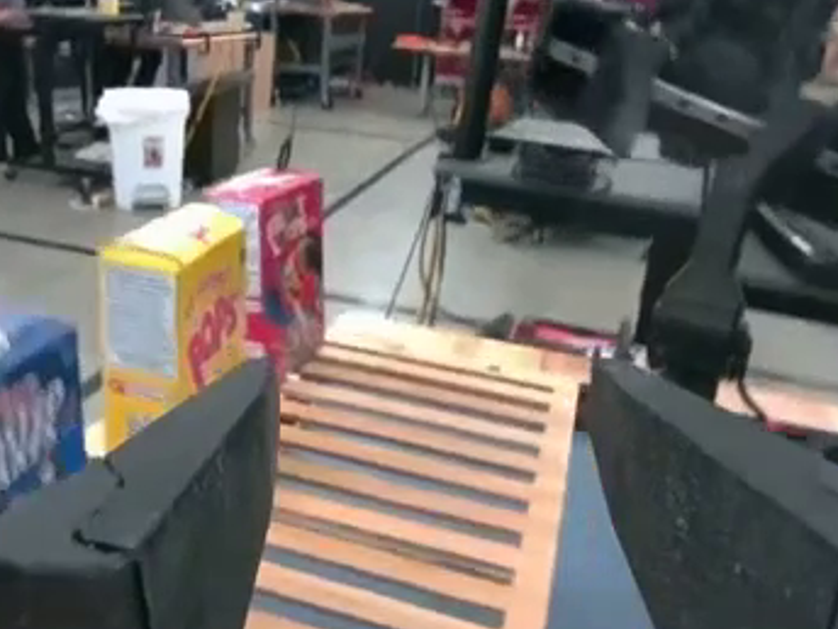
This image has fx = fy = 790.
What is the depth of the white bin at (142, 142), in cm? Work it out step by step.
Actual size ≈ 38.6 cm
Edges: (110, 149), (183, 149)
Size in the image = 183 - 110 = 73 px
Distance from the camera = focal length × actual size / size in the image = 790 × 38.6 / 73 = 417.7 cm
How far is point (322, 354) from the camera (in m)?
0.535
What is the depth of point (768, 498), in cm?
6.7
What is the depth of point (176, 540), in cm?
6.7
